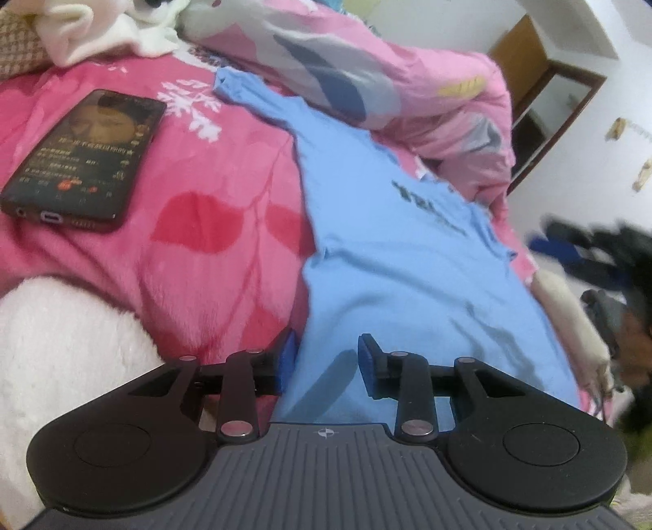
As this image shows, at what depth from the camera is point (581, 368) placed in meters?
0.358

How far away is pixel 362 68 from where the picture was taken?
44.3 cm

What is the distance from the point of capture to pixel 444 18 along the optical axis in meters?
1.787

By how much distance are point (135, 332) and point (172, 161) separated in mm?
109

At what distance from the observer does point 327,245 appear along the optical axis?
0.195m

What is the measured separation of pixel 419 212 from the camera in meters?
0.379

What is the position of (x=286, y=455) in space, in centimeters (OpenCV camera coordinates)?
(-0.9, 3.9, 5.5)

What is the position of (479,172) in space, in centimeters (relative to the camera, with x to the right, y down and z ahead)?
(38.9, -24.5, 69.3)

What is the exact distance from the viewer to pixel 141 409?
0.061 meters

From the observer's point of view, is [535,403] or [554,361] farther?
[554,361]

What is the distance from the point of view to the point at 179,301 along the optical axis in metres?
0.122

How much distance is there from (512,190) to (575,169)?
0.597 meters

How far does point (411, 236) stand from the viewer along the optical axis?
0.972 ft

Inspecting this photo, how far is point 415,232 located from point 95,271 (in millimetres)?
285

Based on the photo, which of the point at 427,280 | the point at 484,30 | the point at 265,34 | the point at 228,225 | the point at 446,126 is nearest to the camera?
the point at 228,225

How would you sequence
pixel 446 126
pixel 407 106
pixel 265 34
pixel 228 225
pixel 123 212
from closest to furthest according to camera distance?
1. pixel 123 212
2. pixel 228 225
3. pixel 265 34
4. pixel 407 106
5. pixel 446 126

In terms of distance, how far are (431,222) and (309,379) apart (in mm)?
305

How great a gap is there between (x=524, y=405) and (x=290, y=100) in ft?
1.633

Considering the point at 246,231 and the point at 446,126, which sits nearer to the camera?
the point at 246,231

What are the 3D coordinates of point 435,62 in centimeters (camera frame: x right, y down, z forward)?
(21.3, -40.9, 48.5)

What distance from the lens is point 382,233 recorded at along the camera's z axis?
25.9cm

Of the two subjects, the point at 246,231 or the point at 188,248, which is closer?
the point at 188,248

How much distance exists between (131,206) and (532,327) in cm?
45.5
